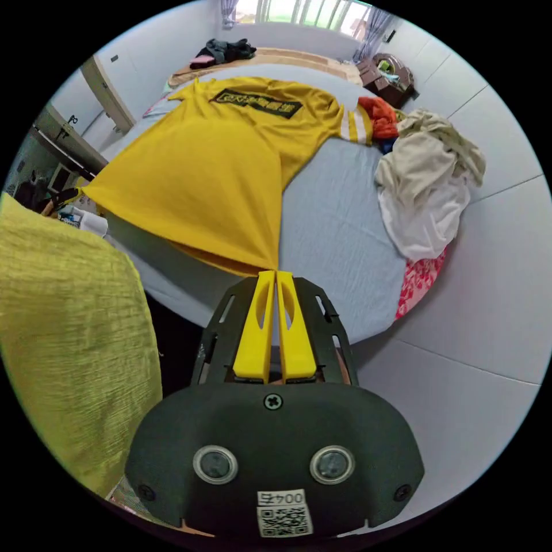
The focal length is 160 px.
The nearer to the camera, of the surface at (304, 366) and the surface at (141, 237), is the surface at (304, 366).
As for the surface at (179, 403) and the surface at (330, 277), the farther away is the surface at (330, 277).
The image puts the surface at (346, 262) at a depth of 13.7 in.
